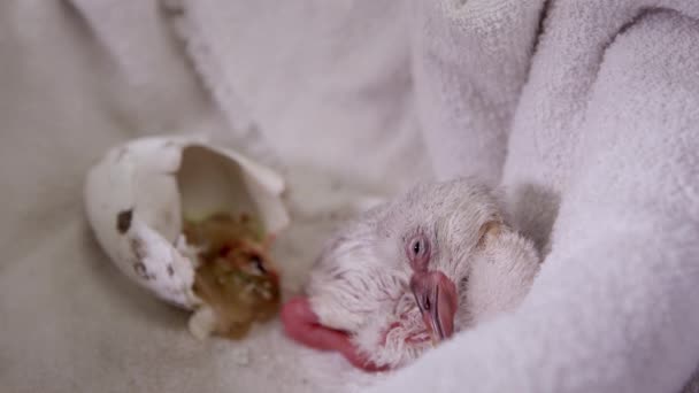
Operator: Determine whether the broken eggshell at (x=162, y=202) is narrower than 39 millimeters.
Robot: Nope
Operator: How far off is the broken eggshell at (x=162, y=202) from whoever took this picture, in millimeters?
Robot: Maybe 353 millimeters.
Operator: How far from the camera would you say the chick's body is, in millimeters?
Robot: About 310 millimeters.
